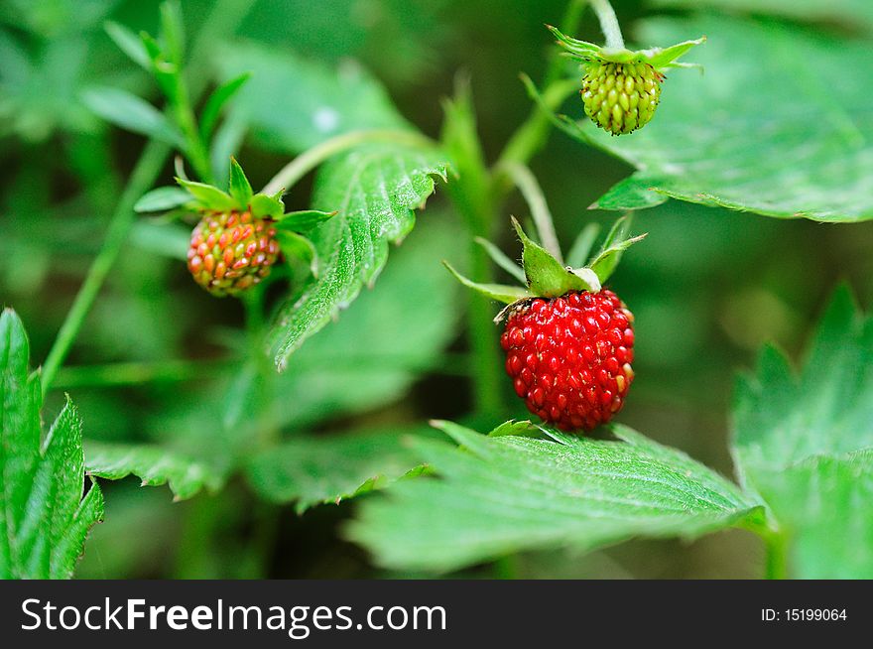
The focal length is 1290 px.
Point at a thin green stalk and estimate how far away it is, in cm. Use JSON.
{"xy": [105, 256], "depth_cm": 14.9}
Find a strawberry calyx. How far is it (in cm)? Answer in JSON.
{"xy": [555, 270], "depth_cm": 11.7}
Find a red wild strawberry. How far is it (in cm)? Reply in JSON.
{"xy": [571, 356], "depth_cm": 11.4}
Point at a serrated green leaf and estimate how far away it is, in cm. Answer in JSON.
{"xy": [544, 500], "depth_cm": 10.2}
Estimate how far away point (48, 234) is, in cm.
18.0
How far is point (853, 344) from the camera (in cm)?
14.0
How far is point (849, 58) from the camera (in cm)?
17.8
